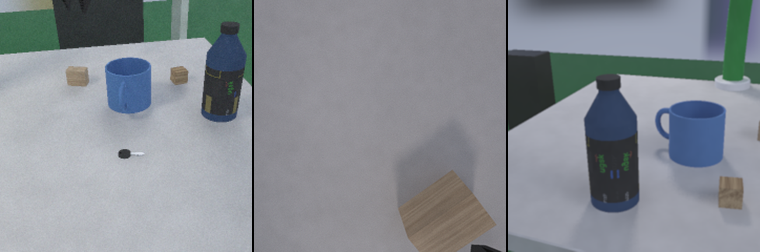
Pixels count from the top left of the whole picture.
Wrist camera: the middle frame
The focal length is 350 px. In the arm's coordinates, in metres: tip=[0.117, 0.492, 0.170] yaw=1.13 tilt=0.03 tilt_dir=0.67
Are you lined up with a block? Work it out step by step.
Block: pixel (444, 216)
Going straight down, the gripper lands at: (344, 122)
Offset right in the picture ≈ 0.057 m
Offset up in the picture ≈ -0.045 m
Picture right, in the arm's axes = (cos(yaw), sin(yaw)) = (cos(1.13), sin(1.13)) = (0.427, 0.904)
Picture up, in the arm's axes = (-sin(yaw), cos(yaw)) = (-0.904, 0.427)
Move = offset right * picture right + offset up * picture up = 0.057 * (0.427, 0.904) + (-0.045) * (-0.904, 0.427) = (0.065, 0.032) m
Goal = tip + move = (0.117, 0.492) + (0.065, 0.032) = (0.182, 0.524) m
Distance to move = sqrt(0.065^2 + 0.032^2) = 0.072 m
Lined up (within 0.02 m)? 0.072 >= 0.02, so no
